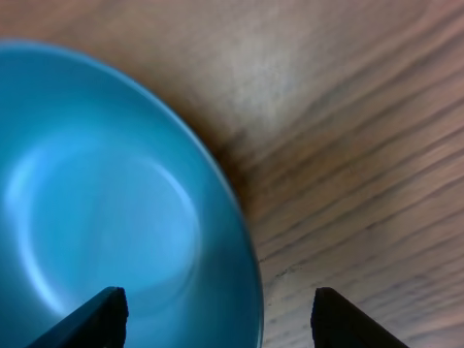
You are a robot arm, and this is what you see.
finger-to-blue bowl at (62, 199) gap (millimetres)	124
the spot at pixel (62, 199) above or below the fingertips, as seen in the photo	above
